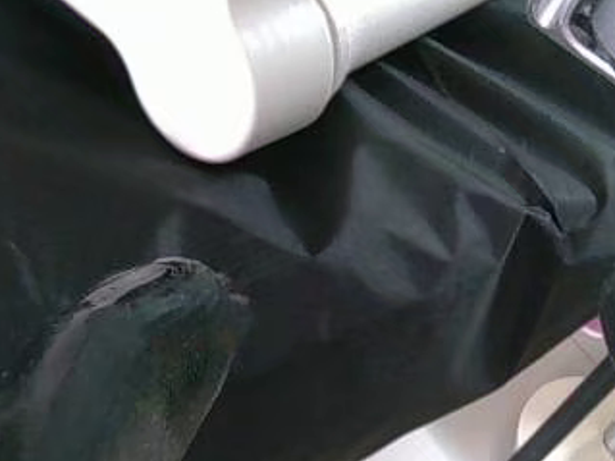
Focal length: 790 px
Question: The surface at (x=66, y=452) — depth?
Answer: About 6.4 centimetres from the camera.

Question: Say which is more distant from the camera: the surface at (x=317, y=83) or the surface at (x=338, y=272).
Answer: The surface at (x=317, y=83) is farther.

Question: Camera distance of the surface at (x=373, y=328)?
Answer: Close to 21.7 centimetres.

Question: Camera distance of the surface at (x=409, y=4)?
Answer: 29.2 centimetres, roughly.

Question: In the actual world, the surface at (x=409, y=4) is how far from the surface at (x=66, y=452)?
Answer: I get 25.7 centimetres.

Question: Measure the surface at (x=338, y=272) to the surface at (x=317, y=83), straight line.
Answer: approx 7.1 centimetres

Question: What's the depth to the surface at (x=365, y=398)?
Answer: Approximately 22.7 centimetres.

